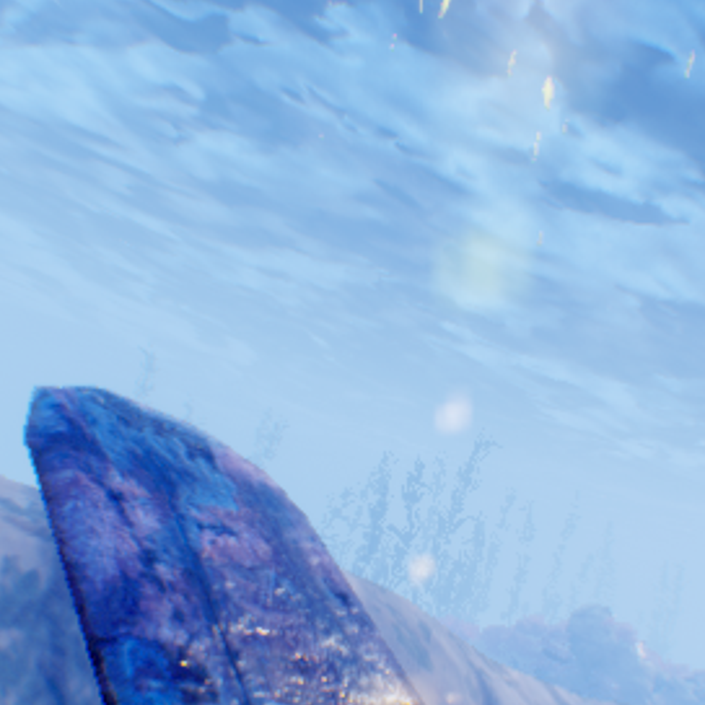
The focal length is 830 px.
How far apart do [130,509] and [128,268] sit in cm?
4058

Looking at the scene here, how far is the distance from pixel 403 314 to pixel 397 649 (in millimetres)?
27845

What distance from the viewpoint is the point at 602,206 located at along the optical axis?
788 inches

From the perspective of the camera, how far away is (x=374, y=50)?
17490 millimetres

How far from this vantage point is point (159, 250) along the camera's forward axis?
37.5m

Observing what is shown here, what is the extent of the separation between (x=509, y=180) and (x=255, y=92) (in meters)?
6.21

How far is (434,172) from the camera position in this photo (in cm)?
2150

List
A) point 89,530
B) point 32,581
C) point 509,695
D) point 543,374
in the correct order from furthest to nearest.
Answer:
point 543,374 → point 509,695 → point 32,581 → point 89,530

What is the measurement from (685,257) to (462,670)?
53.4 ft

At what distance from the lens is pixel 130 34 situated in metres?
20.5

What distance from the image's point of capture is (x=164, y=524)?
3.64 meters

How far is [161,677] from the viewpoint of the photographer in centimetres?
291

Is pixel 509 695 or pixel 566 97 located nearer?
pixel 509 695

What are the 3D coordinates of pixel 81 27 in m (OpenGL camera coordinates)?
(-5.89, 6.97, -20.95)

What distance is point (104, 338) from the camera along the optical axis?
2730 inches

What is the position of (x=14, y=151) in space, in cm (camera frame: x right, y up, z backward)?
(-1128, 640, -3129)

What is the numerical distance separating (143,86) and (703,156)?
13.7m

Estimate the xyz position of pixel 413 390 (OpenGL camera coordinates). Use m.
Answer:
(3.75, -2.51, -49.07)

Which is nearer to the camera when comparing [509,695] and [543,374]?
[509,695]

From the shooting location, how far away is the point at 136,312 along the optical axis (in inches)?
2113

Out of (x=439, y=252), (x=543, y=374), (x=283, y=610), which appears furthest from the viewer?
(x=543, y=374)

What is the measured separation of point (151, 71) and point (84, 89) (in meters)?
3.31

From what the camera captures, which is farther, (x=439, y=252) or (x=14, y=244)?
(x=14, y=244)
